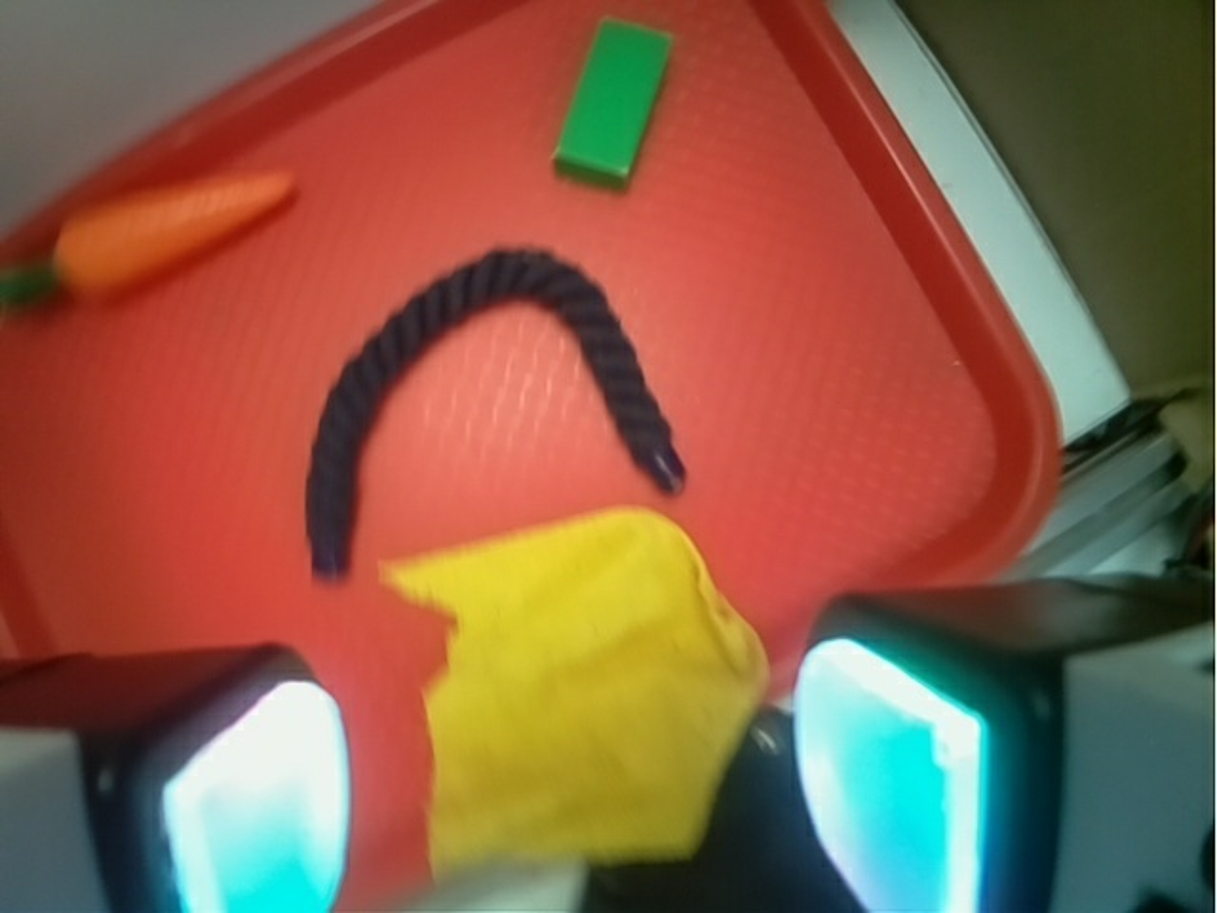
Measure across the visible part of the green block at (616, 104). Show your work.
True span ≈ 2.9 cm
Endpoints: (577, 91), (649, 115)
Apparent span = √((649 - 577)² + (115 - 91)²) = 76 px
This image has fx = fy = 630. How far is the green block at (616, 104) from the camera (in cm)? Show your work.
Depth = focal length × true span / apparent span = 630 × 2.9 / 76 = 24.0 cm
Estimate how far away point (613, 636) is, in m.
0.220
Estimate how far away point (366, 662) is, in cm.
23.4
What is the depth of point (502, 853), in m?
0.196
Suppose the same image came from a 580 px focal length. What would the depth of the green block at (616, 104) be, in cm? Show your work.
Depth = focal length × true span / apparent span = 580 × 2.9 / 76 = 22.1 cm
